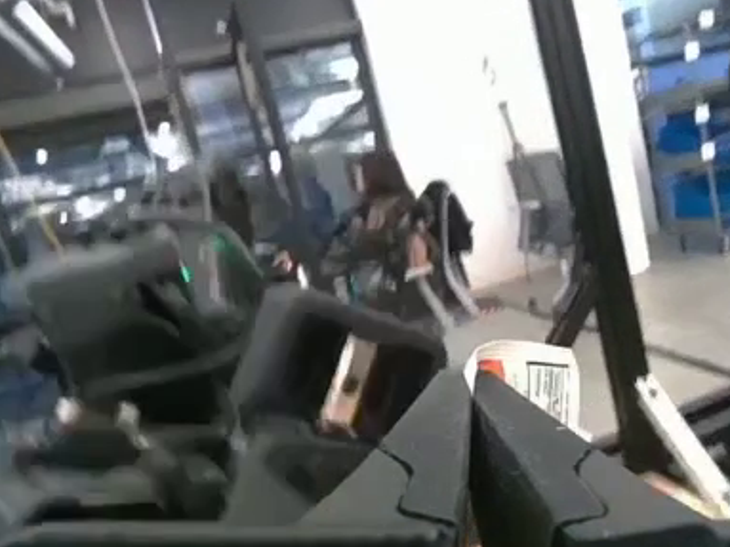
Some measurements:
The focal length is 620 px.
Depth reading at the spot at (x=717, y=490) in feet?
1.8 feet
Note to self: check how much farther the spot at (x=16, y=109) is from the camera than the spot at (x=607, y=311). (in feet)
11.5 feet
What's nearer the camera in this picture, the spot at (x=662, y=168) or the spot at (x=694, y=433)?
the spot at (x=694, y=433)
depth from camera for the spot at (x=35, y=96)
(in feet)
13.7 feet
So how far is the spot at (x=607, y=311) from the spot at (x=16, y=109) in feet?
14.5 feet
